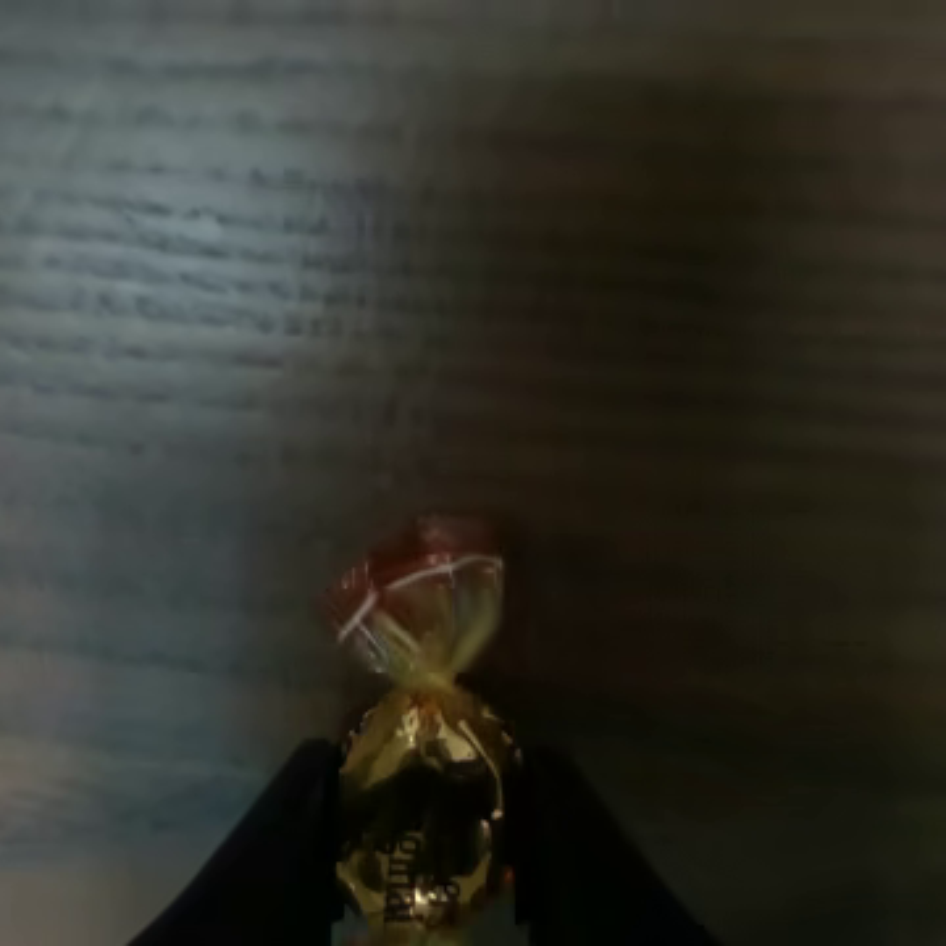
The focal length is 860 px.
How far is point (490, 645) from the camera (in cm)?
9.7
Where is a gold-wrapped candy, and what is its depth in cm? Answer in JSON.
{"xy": [419, 600], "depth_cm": 8.9}
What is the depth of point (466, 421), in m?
0.094
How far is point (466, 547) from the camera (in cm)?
9.1
